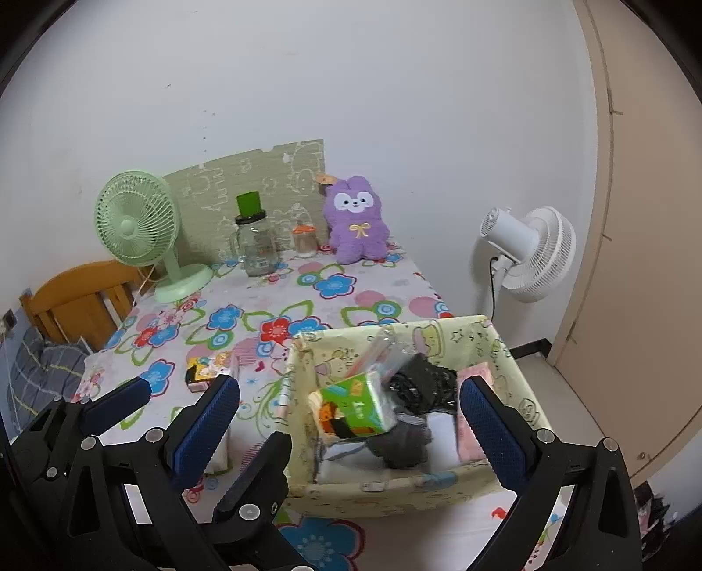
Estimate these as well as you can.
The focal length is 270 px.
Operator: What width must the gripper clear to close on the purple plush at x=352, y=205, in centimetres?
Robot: 11.6
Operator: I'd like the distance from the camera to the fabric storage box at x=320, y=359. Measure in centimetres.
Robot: 26.2
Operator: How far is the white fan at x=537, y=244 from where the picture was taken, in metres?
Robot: 0.570
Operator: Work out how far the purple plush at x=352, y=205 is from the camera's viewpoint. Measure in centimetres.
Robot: 57.6
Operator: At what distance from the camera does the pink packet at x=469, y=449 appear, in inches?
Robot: 7.9
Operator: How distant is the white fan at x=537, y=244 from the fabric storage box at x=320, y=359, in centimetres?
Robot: 63.8
